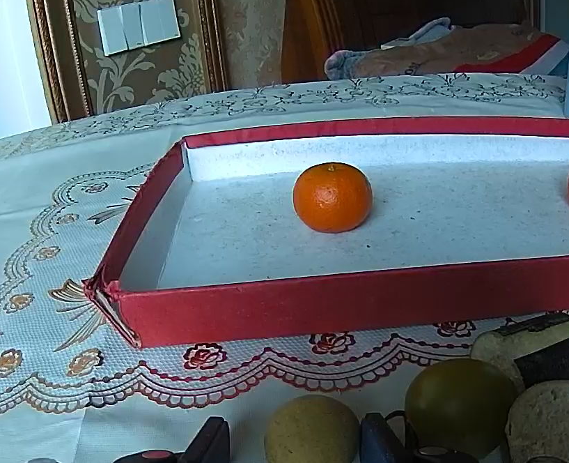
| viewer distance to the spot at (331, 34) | 4 feet |
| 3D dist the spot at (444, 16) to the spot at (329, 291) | 6 feet |
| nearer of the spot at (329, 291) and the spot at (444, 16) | the spot at (329, 291) |
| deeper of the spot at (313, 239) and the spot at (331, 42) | the spot at (331, 42) |
